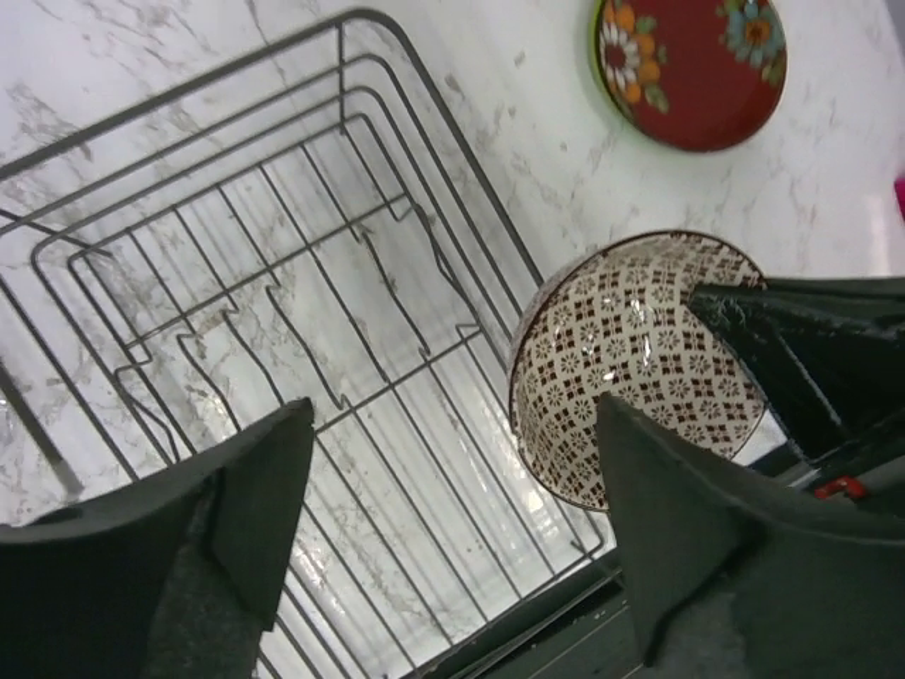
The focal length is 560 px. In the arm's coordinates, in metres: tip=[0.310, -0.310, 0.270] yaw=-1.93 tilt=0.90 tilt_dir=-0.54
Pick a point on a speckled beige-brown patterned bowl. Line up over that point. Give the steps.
Speckled beige-brown patterned bowl: pixel (608, 326)
Spot straight below the gripper: (377, 367)
Offset right in the picture ~ 0.088 m
Offset up in the picture ~ 0.025 m
Picture right, in the arm's axes = (cos(yaw), sin(yaw)) = (cos(-1.93), sin(-1.93)) = (-0.352, -0.936)
Picture up, in the arm's axes = (-sin(yaw), cos(yaw)) = (0.936, -0.352)
Move = offset right * picture right + offset up * picture up = 0.088 * (-0.352, -0.936) + 0.025 * (0.936, -0.352) = (-0.008, -0.091) m
New position = tip + move = (0.310, -0.310) + (-0.008, -0.091) = (0.302, -0.401) m
Distance to move = sqrt((-0.008)**2 + (-0.091)**2) = 0.091 m
Lined up to begin with (within 0.02 m)? 0.091 >= 0.02, so no
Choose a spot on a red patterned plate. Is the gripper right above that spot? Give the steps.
Red patterned plate: pixel (693, 70)
Spot straight below the gripper: (377, 367)
Offset right in the picture ~ 0.243 m
Offset up in the picture ~ 0.231 m
Picture right, in the arm's axes = (cos(yaw), sin(yaw)) = (cos(-1.93), sin(-1.93)) = (-0.352, -0.936)
Picture up, in the arm's axes = (-sin(yaw), cos(yaw)) = (0.936, -0.352)
Move = offset right * picture right + offset up * picture up = 0.243 * (-0.352, -0.936) + 0.231 * (0.936, -0.352) = (0.131, -0.309) m
New position = tip + move = (0.310, -0.310) + (0.131, -0.309) = (0.441, -0.619) m
Distance to move = sqrt(0.131**2 + (-0.309)**2) = 0.336 m
Lined up (within 0.02 m)? 0.336 >= 0.02, so no
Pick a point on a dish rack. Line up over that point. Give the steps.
Dish rack: pixel (284, 229)
Spot straight below the gripper: (377, 367)
Offset right in the picture ~ -0.064 m
Offset up in the picture ~ 0.097 m
Picture right, in the arm's axes = (cos(yaw), sin(yaw)) = (cos(-1.93), sin(-1.93)) = (-0.352, -0.936)
Picture up, in the arm's axes = (-sin(yaw), cos(yaw)) = (0.936, -0.352)
Move = offset right * picture right + offset up * picture up = -0.064 * (-0.352, -0.936) + 0.097 * (0.936, -0.352) = (0.113, 0.026) m
New position = tip + move = (0.310, -0.310) + (0.113, 0.026) = (0.423, -0.284) m
Distance to move = sqrt(0.113**2 + 0.026**2) = 0.116 m
Lined up to begin with (within 0.02 m)? 0.116 >= 0.02, so no
